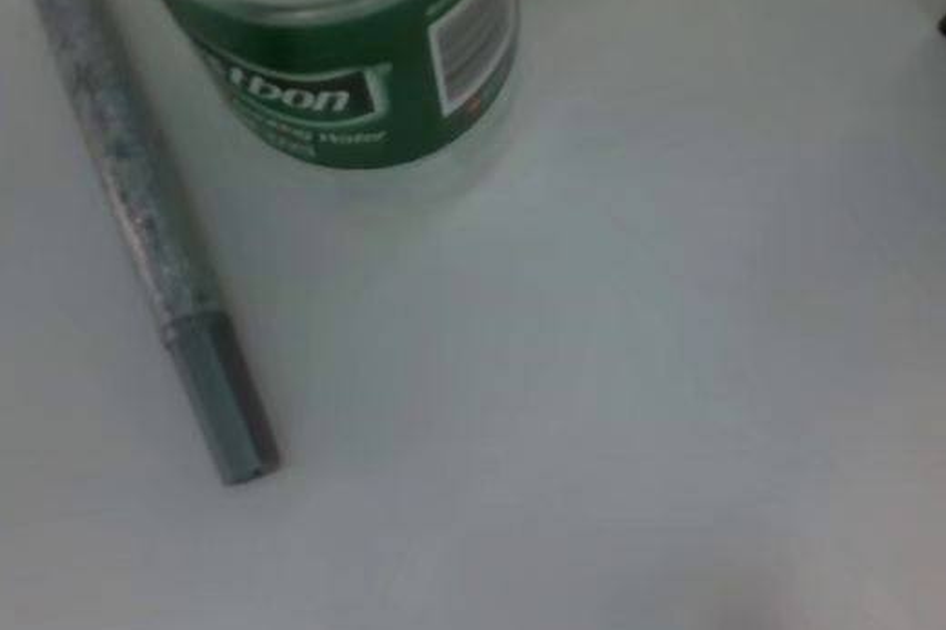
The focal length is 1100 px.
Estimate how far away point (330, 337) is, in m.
0.219
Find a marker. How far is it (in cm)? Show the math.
Position in the image: (122, 135)
Edges: (125, 235), (188, 210)
Size in the image = √((188 − 125)² + (235 − 210)²) = 68 px
Real size ≈ 1.3 cm
Depth = focal length × real size ÷ size in the image = 1100 × 1.3 ÷ 68 = 21.0 cm
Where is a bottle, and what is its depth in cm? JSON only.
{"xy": [361, 62], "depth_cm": 15.7}
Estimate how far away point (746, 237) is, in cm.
22.0
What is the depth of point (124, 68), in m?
0.223
